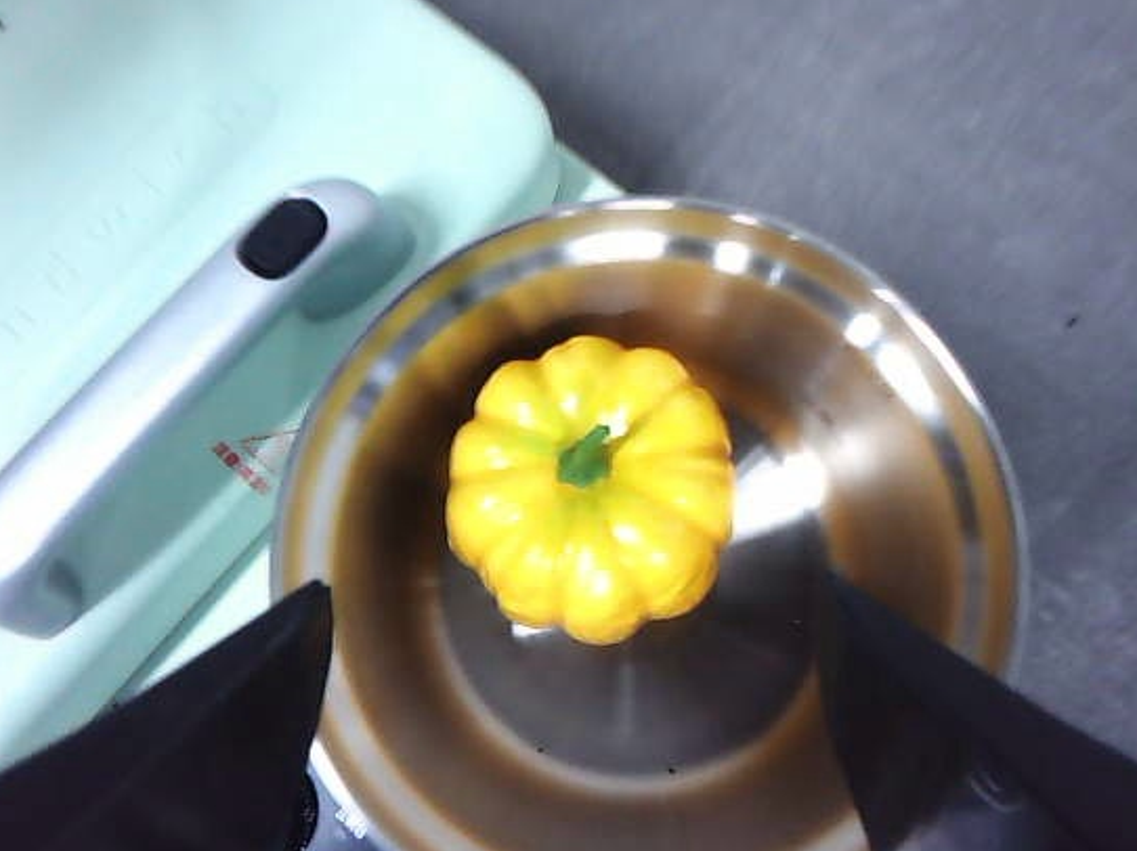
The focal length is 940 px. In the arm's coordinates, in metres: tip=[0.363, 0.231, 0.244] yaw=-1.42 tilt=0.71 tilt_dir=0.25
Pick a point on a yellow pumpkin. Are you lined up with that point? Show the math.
Yellow pumpkin: at (588, 487)
Spot straight below the gripper: (609, 662)
Offset right in the image ~ -0.004 m
Offset up in the image ~ 0.040 m
Image right, in the arm's axes = (cos(yaw), sin(yaw)) = (cos(-1.42), sin(-1.42)) = (0.150, -0.989)
Image up, in the arm's axes = (-sin(yaw), cos(yaw)) = (0.989, 0.150)
Move = offset right * image right + offset up * image up = -0.004 * (0.150, -0.989) + 0.040 * (0.989, 0.150) = (0.039, 0.010) m
New position = tip + move = (0.363, 0.231) + (0.039, 0.010) = (0.402, 0.241) m
Length of the move = sqrt(0.039**2 + 0.010**2) = 0.040 m
Lined up (within 0.02 m)? 0.040 >= 0.02, so no
